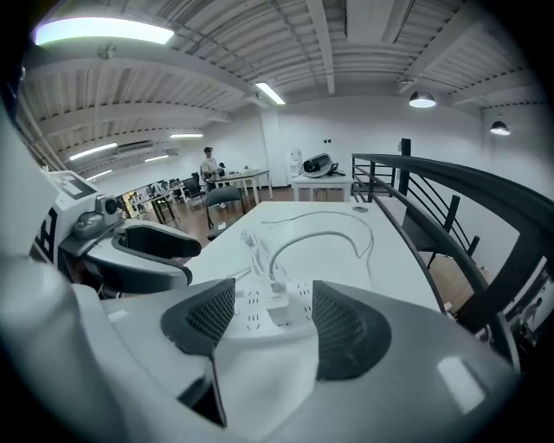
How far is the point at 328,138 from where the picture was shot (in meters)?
2.991

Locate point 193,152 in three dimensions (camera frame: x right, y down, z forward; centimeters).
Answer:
(-360.5, -287.6, 487.2)

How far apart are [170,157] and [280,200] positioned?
252.57 inches

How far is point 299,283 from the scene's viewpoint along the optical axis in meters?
0.221

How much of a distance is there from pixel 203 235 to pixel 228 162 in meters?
3.272

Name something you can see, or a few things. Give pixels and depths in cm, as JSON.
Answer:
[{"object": "white charger", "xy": [278, 305], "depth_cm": 12.2}]

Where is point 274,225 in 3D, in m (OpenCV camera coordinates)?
(-0.001, 0.028, 0.480)

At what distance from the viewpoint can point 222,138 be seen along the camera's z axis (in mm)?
4130

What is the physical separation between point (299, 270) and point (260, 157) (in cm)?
427.0

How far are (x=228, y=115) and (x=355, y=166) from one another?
13.918 ft

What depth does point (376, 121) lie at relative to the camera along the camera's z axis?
229.4 cm

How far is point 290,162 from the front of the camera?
367.5cm

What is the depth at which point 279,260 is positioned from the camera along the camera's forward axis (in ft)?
1.008

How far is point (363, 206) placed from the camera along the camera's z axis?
0.517m

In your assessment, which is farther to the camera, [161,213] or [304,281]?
[161,213]

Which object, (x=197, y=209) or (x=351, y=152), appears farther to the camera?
(x=197, y=209)

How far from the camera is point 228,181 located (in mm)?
2697

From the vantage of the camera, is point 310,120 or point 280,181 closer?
point 310,120
